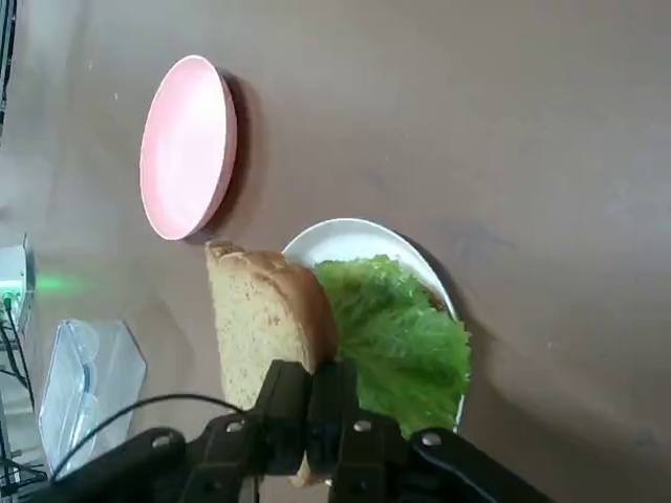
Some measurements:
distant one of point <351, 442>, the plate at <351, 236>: plate at <351, 236>
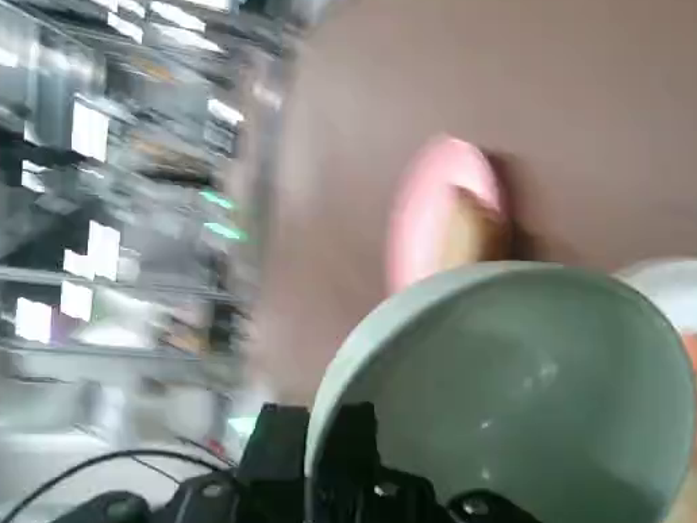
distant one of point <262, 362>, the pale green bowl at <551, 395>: point <262, 362>
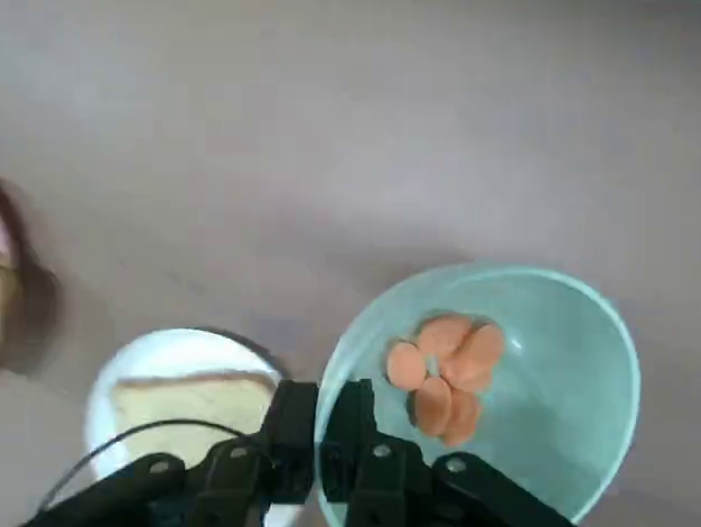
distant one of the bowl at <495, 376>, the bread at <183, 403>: bread
